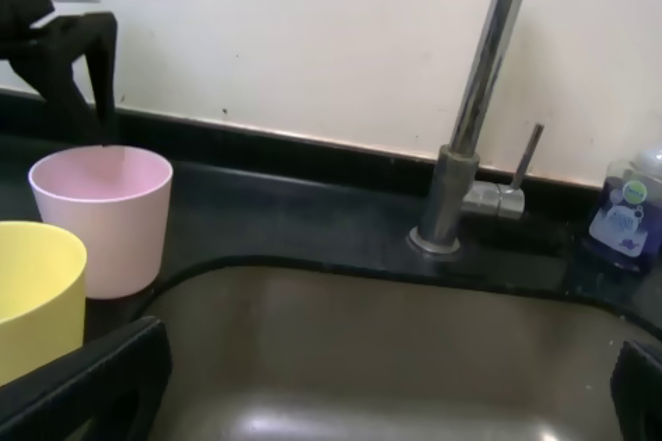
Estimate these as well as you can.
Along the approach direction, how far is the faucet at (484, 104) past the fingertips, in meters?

Approximately 0.288 m

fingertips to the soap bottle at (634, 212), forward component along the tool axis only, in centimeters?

Approximately 30.5 cm

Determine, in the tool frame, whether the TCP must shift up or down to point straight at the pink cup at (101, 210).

Down

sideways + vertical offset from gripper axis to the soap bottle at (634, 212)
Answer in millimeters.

Right by 226 mm; down by 148 mm

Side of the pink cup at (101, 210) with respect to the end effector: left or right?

Left

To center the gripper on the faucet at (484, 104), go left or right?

Right

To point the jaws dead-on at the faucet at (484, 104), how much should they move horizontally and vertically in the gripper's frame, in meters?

Right by 0.070 m; down by 0.038 m

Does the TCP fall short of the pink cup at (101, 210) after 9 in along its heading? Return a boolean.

False

